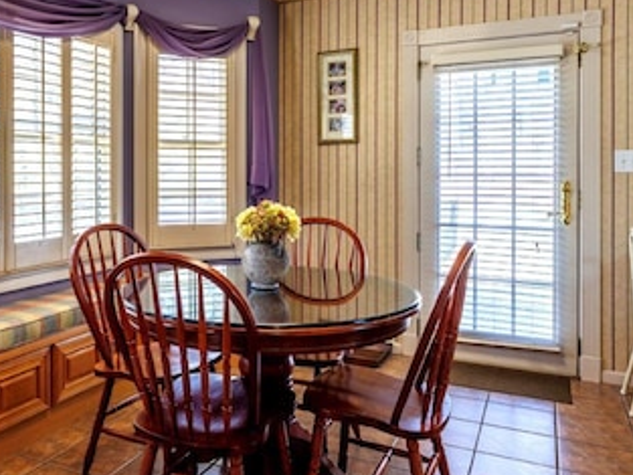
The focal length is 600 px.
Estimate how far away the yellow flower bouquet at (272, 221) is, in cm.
227.9
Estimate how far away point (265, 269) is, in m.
2.293
